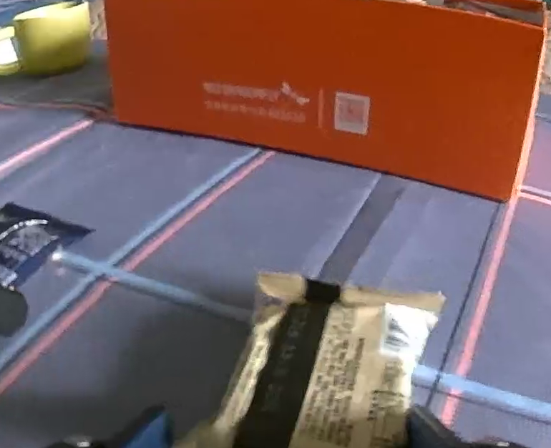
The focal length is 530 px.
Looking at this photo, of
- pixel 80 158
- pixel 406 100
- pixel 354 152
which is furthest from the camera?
pixel 80 158

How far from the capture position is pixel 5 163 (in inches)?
13.63

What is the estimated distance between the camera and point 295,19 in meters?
0.286

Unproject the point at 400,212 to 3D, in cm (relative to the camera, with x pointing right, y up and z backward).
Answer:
(6.5, 0.7, -27.3)

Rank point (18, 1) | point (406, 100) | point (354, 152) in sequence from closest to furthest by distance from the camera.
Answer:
point (406, 100) → point (354, 152) → point (18, 1)

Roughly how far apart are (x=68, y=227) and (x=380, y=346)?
173 millimetres

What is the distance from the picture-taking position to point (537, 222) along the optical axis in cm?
26.9

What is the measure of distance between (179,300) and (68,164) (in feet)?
0.563

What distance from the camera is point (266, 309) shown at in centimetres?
15.9

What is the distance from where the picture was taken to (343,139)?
0.311 metres

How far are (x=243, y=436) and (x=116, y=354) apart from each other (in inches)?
3.33

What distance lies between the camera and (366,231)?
10.15 inches

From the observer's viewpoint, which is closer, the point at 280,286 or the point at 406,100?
the point at 280,286

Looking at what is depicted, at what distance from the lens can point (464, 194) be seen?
291mm

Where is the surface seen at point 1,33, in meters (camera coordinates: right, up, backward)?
(-0.305, 0.221, -0.517)

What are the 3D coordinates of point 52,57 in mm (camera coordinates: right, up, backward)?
(-245, 189, -536)

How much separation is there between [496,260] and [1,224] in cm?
24.1

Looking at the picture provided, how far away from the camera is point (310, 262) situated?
23.8 centimetres

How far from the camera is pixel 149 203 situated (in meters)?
0.287

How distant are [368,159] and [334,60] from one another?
0.062 meters

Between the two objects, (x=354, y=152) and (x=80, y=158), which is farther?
(x=80, y=158)

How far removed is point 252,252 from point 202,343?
61mm

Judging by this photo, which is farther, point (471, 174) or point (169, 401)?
point (471, 174)
